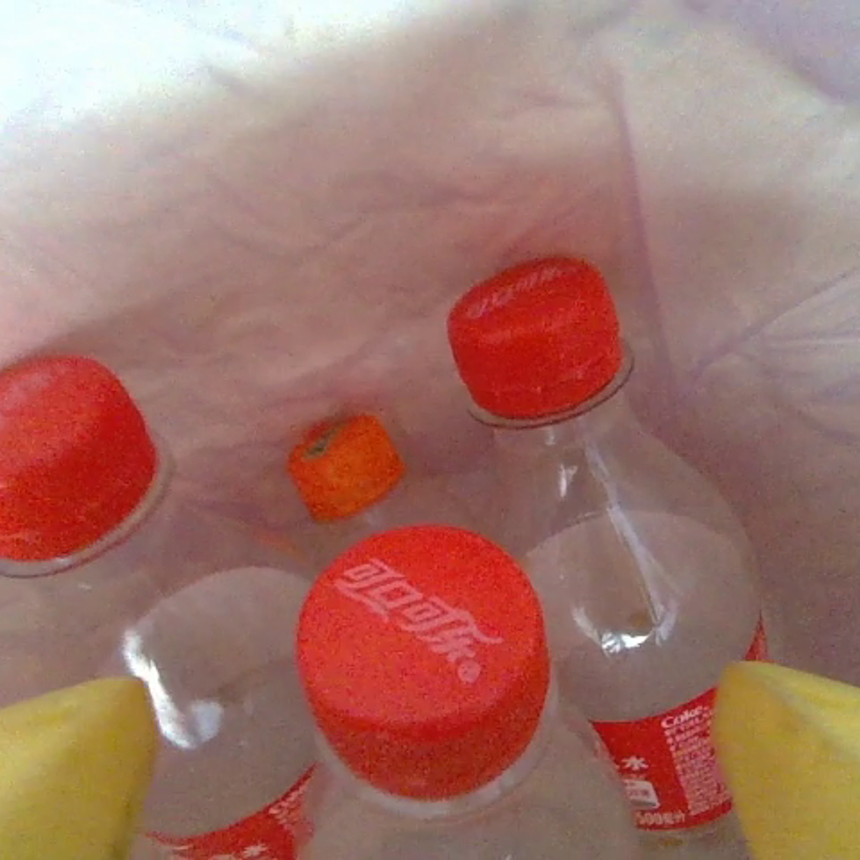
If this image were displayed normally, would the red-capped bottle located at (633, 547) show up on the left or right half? right
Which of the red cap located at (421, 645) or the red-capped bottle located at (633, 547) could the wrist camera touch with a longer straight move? the red-capped bottle
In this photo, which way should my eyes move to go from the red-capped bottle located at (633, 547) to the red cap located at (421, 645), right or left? left
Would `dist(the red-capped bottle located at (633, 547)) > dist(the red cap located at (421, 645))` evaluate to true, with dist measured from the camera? yes
